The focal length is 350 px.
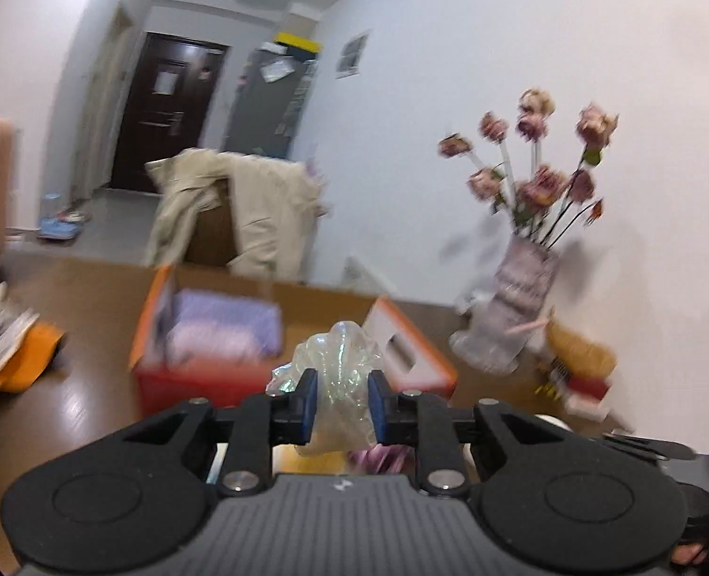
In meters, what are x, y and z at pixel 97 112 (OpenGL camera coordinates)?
(-2.725, 1.891, -2.651)

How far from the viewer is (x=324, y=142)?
219.8 centimetres

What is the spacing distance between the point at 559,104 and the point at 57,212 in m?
3.35

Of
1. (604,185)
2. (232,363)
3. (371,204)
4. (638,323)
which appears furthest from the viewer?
(371,204)

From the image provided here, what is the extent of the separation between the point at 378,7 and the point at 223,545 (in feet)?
8.35

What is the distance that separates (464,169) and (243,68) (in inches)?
157.02

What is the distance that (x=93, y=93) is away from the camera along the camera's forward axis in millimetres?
2354

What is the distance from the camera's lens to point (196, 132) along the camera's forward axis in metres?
3.86

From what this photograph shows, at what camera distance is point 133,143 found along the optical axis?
3.55 metres

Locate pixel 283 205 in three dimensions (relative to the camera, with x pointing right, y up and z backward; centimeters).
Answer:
(-22.9, 26.5, -109.7)

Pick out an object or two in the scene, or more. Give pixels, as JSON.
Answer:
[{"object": "crinkly clear plastic bag", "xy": [342, 369]}]

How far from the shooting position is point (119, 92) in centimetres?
307.6

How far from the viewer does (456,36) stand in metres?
1.12

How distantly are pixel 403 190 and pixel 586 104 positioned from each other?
0.81 metres

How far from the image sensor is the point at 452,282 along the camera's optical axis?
1080 mm

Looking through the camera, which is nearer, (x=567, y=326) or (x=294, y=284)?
(x=294, y=284)

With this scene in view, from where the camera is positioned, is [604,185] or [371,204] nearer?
[604,185]

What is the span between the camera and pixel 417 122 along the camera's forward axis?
1.33m
